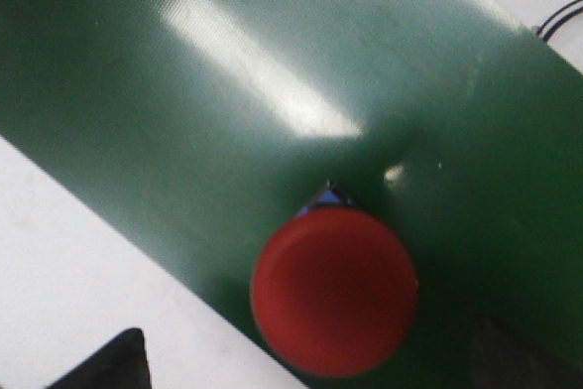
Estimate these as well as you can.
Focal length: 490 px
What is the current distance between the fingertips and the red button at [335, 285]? About 0.020 m
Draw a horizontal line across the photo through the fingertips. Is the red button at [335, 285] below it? No
